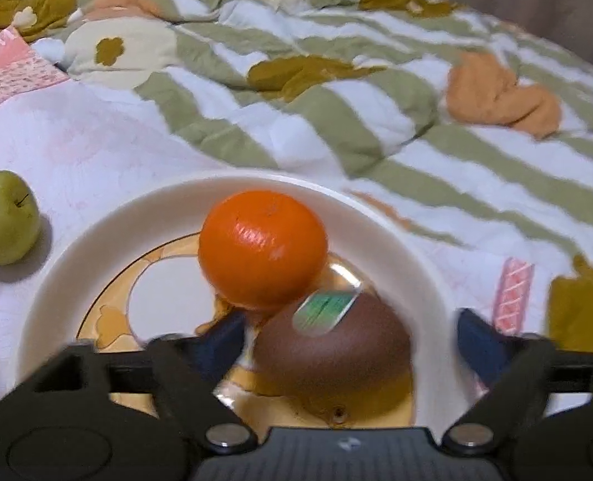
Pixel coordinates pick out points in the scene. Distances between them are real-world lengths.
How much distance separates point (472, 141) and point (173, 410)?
0.62 metres

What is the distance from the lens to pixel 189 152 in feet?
1.02

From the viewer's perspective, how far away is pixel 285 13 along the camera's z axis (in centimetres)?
79.1

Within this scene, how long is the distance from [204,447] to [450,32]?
36.28 inches

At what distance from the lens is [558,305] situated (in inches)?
12.86

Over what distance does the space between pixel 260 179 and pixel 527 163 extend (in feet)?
1.66

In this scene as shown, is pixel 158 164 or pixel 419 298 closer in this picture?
pixel 419 298

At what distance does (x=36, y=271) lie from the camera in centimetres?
21.2

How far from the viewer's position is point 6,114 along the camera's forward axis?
30.4 centimetres

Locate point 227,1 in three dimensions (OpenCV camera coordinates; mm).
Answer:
(-166, -519, 793)

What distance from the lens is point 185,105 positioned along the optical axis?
61.0 centimetres

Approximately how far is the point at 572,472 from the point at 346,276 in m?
0.17

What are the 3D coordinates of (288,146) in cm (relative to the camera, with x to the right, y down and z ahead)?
(-1.0, -11.3, 49.2)

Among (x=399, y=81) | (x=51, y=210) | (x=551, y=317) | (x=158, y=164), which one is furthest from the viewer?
(x=399, y=81)

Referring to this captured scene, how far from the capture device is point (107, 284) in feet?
0.65

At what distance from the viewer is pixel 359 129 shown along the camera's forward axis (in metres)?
0.53

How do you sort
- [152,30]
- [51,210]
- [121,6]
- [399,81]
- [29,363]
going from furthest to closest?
[121,6]
[152,30]
[399,81]
[51,210]
[29,363]

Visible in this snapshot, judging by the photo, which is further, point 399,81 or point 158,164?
point 399,81

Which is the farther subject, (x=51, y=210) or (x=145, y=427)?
(x=51, y=210)

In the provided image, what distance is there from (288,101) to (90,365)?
545 mm

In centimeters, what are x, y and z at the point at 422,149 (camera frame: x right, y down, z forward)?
(18.2, -13.3, 57.4)

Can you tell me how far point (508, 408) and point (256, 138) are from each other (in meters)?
0.47

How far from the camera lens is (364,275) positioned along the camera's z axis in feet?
0.67
